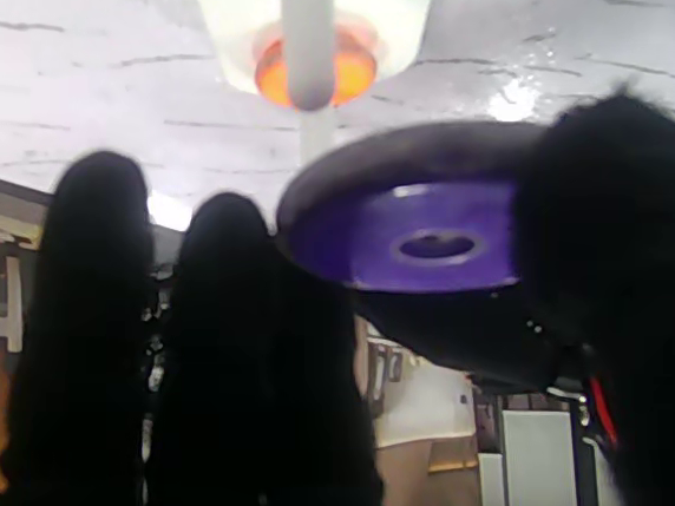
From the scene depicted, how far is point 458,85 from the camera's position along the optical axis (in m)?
0.397

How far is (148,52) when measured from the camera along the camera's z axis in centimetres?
31.9

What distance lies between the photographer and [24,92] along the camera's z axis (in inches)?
13.10

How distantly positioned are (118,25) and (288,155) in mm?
180

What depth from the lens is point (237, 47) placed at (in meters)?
0.268

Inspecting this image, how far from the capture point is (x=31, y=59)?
1.006 feet

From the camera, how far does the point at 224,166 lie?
467mm

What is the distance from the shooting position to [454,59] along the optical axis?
36.8 centimetres

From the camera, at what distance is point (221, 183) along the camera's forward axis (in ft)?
1.625

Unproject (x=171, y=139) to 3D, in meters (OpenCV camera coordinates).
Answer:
(-0.109, -0.074, 0.414)

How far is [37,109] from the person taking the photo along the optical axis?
0.351 metres

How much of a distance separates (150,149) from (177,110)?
0.180ft

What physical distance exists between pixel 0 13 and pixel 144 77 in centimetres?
8.3

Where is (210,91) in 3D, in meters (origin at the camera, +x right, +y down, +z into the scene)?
(-0.072, -0.090, 0.362)

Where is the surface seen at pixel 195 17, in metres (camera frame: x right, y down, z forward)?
(-0.066, -0.108, 0.298)
